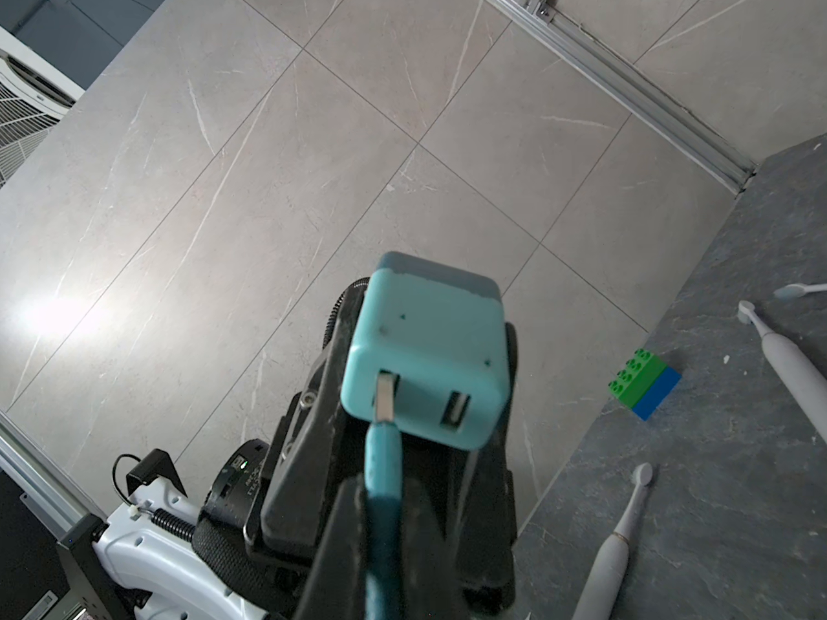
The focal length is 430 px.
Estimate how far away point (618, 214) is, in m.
0.701
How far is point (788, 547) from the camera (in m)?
0.292
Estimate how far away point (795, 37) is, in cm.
51.3
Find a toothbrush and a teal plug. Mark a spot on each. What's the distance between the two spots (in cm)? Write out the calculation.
Toothbrush: at (592, 612), depth ≈ 37.3 cm
Teal plug: at (429, 335), depth ≈ 10.9 cm
Offset across the image ≈ 31.6 cm
Depth offset = 37.3 - 10.9 = 26.4 cm
Straight-line distance = √(offset across the image² + depth offset²) = √(31.6² + 26.4²) = 41.2 cm
